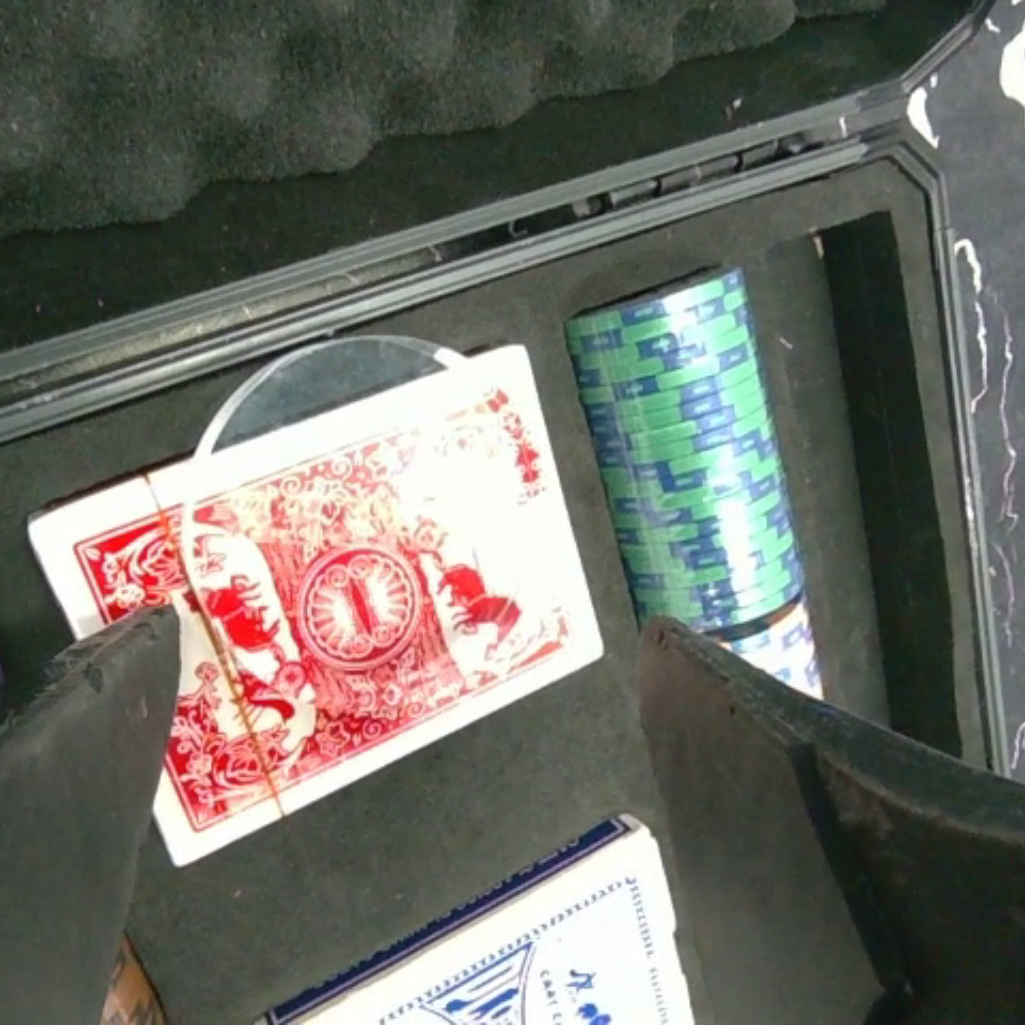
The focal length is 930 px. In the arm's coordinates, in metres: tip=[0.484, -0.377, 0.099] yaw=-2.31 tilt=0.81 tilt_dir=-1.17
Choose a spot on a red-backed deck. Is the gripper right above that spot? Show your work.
Red-backed deck: pixel (329, 588)
Spot straight below the gripper: (369, 610)
Gap right in the picture ~ -0.007 m
Gap up in the picture ~ 0.005 m
Picture right, in the arm's axes = (cos(yaw), sin(yaw)) = (cos(-2.31), sin(-2.31)) = (-0.674, -0.739)
Picture up, in the arm's axes = (-sin(yaw), cos(yaw)) = (0.739, -0.674)
Move = gap right * picture right + gap up * picture up = -0.007 * (-0.674, -0.739) + 0.005 * (0.739, -0.674) = (0.008, 0.002) m
Target = tip + move = (0.484, -0.377) + (0.008, 0.002) = (0.492, -0.375) m
Length of the move = sqrt(0.008**2 + 0.002**2) = 0.008 m
Lined up (within 0.02 m)? 0.008 < 0.02, so yes
